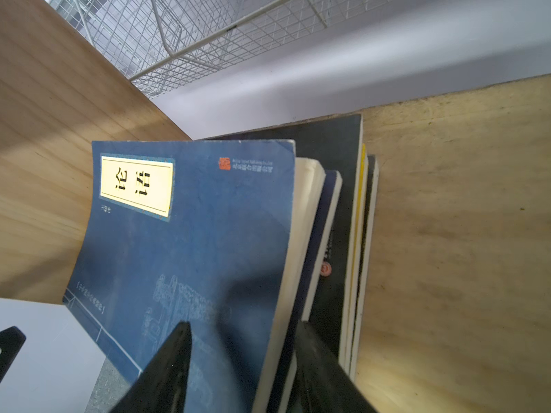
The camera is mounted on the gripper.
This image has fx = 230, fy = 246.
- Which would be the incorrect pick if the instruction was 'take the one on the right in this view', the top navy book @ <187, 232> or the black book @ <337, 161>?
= the top navy book
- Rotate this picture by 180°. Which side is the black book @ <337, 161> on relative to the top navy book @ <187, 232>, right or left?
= left
